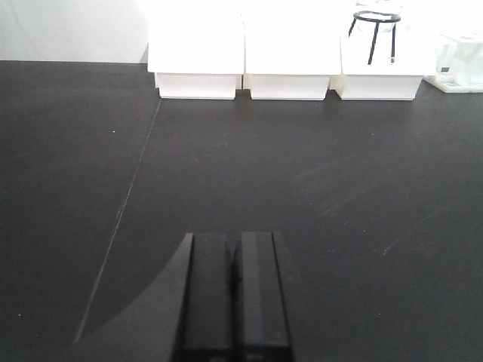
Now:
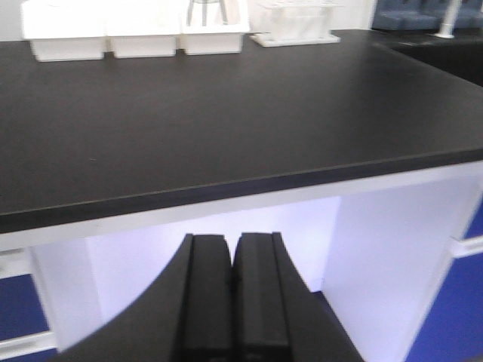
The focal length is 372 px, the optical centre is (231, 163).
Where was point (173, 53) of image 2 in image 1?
[324, 96]
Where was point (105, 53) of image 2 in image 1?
[237, 91]
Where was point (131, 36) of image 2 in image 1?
[276, 74]
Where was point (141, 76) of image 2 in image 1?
[288, 134]
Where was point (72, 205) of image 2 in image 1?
out of view
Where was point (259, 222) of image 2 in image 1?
hidden
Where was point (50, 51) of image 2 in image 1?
[175, 85]
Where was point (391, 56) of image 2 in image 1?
out of view
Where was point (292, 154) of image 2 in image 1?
out of view
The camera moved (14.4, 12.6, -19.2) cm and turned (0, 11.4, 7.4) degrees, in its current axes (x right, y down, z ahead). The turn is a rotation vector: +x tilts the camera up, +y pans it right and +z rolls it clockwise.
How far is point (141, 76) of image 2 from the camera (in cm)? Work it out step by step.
In image 1: (288, 134)
Lens distortion: small
Corrected for the turn = (288, 134) rotated by (0, -11.4, -7.4) degrees = (210, 132)
Shift in x = 210 − 141 = 69 px
Pixels from centre = 210 − 231 = -21 px
Depth = (focal length × move right − pixels from centre × move ahead) ÷ shift = (372 × 14.4 − (-21) × (-19.2)) ÷ 69 = (5356.8 − 403.2) ÷ 69 = 4953.6 ÷ 69 = 71.8 cm
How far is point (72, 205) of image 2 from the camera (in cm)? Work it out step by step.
In image 1: out of view, so can't triangulate
Depth ≈ 37.8 cm
